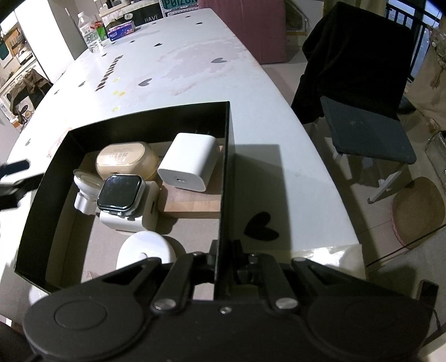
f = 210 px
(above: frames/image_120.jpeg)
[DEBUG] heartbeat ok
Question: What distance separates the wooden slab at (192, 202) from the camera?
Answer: 179 mm

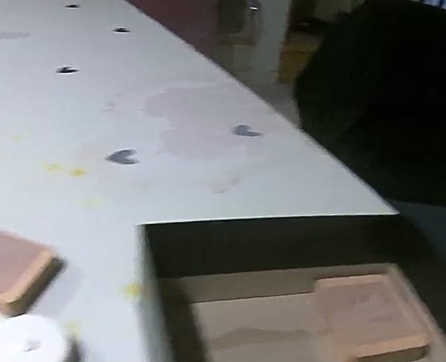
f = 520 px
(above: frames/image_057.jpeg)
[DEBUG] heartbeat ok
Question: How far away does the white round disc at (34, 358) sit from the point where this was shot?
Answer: 269 mm

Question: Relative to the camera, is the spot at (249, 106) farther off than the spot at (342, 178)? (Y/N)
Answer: Y

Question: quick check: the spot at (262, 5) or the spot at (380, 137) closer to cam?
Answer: the spot at (380, 137)

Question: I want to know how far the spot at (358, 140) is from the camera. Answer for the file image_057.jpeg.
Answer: 1135 mm

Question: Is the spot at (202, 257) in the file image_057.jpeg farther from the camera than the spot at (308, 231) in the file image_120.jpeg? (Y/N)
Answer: Y

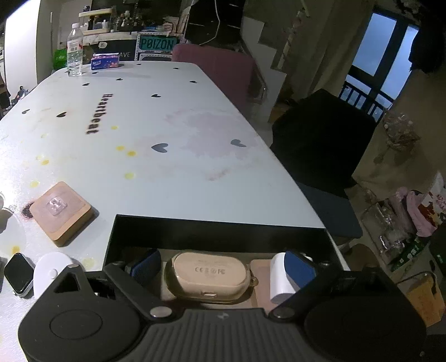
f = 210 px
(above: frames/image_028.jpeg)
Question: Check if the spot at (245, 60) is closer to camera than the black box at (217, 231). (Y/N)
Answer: N

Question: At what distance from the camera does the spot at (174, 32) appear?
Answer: 1301 mm

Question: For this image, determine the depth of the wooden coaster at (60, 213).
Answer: 183 mm

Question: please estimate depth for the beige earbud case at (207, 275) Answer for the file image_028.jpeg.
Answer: 161 mm

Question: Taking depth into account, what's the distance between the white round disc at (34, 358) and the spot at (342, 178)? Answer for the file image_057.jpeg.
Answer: 359 mm

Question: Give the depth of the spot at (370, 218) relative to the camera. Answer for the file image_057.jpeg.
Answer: 350 mm

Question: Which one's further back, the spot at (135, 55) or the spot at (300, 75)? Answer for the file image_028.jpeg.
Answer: the spot at (300, 75)

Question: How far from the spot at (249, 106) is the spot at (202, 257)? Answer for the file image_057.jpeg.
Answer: 346 mm

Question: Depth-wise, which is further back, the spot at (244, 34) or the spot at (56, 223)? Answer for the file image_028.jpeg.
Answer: the spot at (244, 34)

